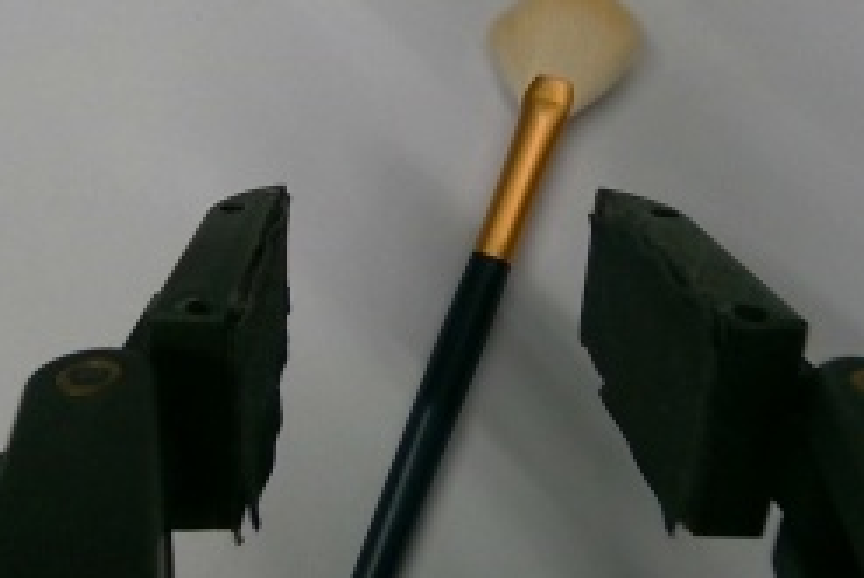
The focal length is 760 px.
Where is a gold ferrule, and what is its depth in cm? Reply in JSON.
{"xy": [547, 106], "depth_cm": 13.9}
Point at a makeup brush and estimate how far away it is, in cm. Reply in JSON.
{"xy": [568, 36], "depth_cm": 14.1}
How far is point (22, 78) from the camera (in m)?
0.164
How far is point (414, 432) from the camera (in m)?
0.132
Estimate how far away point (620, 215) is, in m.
0.091
